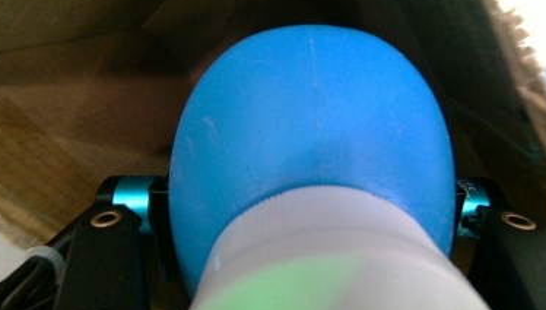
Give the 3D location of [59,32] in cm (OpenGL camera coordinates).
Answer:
(-7.6, 4.4, -11.0)

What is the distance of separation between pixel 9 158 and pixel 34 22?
0.149 feet

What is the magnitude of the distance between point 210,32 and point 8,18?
0.461 feet

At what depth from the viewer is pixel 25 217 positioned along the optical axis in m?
0.07

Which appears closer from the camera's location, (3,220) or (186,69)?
(3,220)

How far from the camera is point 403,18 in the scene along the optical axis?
0.08 m

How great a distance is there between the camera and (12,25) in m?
0.08

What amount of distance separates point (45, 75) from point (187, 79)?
4.77 inches

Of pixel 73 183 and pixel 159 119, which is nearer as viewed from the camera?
pixel 73 183

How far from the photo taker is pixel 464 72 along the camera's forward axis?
0.07 metres

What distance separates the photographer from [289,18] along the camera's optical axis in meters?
0.21

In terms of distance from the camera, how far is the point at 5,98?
0.08 meters

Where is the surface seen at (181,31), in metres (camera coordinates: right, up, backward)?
(-0.061, 0.082, -0.208)

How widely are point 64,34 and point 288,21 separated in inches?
5.34

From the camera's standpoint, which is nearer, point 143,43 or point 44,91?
point 44,91

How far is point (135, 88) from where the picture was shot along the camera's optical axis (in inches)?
5.76

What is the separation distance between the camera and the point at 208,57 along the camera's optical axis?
21.6cm
